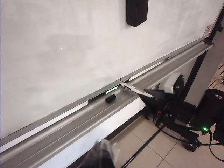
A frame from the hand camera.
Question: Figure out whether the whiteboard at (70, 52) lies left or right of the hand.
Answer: Left.

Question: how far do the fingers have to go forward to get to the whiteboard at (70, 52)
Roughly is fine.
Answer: Approximately 0.24 m.

